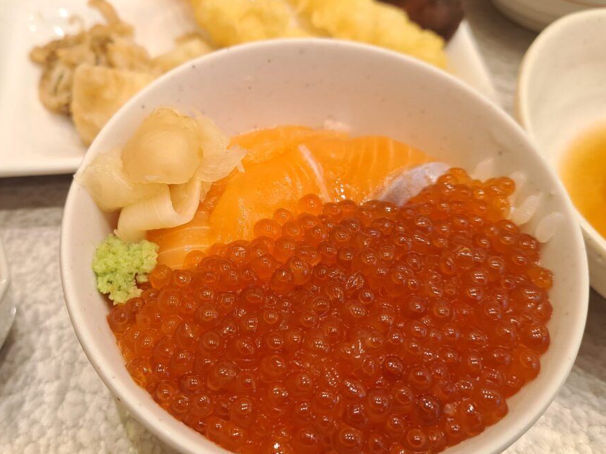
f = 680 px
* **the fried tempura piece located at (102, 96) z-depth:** 204 mm.
